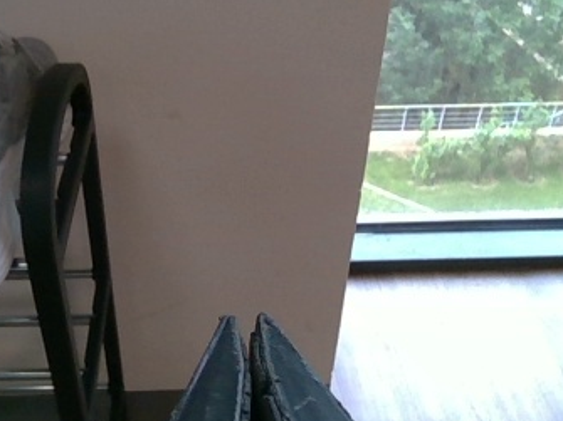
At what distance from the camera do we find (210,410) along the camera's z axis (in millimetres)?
77

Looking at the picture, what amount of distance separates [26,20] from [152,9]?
100 mm

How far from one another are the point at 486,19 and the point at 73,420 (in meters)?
0.910

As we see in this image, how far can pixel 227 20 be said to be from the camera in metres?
0.528

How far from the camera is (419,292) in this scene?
1221 millimetres

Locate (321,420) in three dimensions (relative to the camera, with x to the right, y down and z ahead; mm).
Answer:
(4, 24, 77)

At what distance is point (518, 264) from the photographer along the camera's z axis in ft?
4.339

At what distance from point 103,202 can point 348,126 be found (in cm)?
22.5

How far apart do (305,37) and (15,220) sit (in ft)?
0.943

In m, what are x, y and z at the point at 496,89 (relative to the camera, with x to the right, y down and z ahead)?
(0.361, -0.207, 1.183)

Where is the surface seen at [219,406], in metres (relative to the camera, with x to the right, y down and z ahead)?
(-0.007, 0.023, 0.077)

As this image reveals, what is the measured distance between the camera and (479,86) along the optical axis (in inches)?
46.11

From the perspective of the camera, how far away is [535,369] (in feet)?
3.643

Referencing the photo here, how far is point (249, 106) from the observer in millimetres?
574

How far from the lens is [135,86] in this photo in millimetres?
546

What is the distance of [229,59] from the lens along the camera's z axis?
0.547 metres
